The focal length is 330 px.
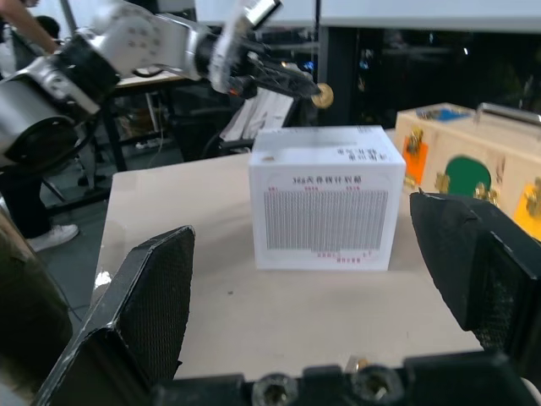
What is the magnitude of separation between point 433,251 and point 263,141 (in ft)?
1.051

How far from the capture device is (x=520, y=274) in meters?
0.060

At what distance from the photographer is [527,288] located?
0.062 meters

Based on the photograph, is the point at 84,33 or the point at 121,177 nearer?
the point at 84,33

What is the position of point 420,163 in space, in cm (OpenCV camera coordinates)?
(23.6, -6.0, 51.5)

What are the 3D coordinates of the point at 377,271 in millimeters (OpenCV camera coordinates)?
(141, 88, 428)

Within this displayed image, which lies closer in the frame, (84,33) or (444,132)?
(84,33)

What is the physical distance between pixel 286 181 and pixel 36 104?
10.03 inches

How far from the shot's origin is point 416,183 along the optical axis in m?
0.533

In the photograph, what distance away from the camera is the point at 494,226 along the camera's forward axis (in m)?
0.069

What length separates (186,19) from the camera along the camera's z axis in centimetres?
38.4

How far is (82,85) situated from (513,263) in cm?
38.2

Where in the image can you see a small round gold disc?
(322,96)

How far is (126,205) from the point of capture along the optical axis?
525mm

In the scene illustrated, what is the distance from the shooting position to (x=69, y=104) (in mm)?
333

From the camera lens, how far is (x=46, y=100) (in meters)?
0.321

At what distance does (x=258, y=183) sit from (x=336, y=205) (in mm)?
89

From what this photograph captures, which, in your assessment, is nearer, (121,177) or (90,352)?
(90,352)
